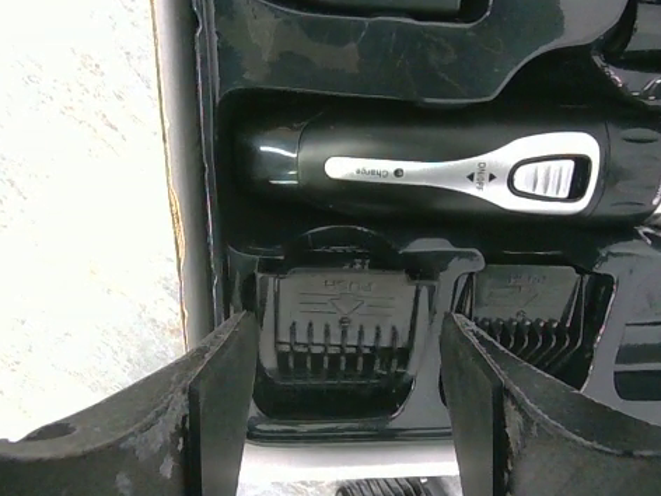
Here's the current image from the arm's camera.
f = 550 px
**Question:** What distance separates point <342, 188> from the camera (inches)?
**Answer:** Roughly 6 inches.

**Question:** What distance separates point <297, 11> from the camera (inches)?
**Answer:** Roughly 5 inches.

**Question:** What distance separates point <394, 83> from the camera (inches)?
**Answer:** Roughly 5 inches.

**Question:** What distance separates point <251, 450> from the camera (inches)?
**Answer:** Roughly 7 inches.

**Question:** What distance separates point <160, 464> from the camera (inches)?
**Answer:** Roughly 3 inches.

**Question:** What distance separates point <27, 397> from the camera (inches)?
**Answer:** Roughly 9 inches.

